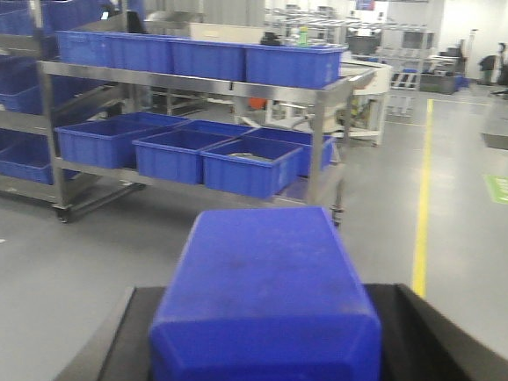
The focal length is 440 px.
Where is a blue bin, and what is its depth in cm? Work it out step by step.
Pixel: (266, 328)
Edge pixels: (156, 314), (376, 314)
Apparent size = 376 - 156 = 220 px
Physical size ≈ 3.9 cm
Depth = focal length × physical size / apparent size = 440 × 3.9 / 220 = 7.8 cm
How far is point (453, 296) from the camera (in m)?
1.837
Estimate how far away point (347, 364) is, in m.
0.069
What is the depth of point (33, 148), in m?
2.591
